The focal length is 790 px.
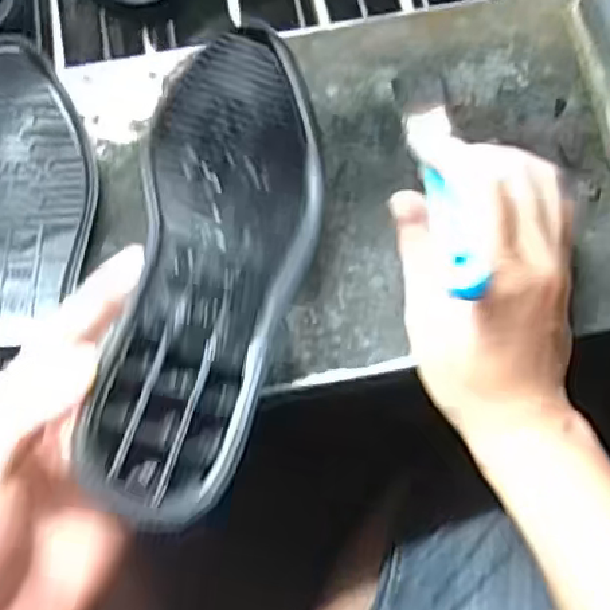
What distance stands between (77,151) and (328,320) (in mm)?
186

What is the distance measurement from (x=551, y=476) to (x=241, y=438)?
157mm

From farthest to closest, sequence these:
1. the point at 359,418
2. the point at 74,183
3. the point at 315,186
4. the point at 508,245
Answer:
the point at 359,418 > the point at 74,183 > the point at 315,186 > the point at 508,245

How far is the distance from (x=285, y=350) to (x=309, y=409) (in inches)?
11.97

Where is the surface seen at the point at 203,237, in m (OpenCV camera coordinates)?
(-0.049, -0.033, 0.378)

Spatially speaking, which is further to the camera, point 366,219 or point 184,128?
point 366,219

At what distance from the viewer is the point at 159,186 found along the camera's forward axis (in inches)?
15.10

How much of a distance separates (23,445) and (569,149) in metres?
0.352

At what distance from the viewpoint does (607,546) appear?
381 millimetres

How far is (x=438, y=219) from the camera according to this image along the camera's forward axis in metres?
0.379

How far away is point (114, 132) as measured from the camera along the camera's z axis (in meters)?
0.487

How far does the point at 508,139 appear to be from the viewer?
1.594ft

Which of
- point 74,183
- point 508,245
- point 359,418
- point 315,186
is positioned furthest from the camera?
point 359,418

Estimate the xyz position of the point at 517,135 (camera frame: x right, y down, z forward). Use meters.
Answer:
(0.131, -0.105, 0.485)

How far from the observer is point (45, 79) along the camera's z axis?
0.485m

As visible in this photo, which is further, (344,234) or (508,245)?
(344,234)

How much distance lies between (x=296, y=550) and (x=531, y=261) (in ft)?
1.433

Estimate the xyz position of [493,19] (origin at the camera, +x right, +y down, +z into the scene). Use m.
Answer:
(0.124, -0.188, 0.511)

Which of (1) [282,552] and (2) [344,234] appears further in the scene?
(1) [282,552]

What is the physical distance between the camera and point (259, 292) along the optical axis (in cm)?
36.9

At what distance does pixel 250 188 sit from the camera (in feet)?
1.324

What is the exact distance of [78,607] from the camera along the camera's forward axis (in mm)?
342

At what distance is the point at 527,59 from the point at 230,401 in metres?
0.310
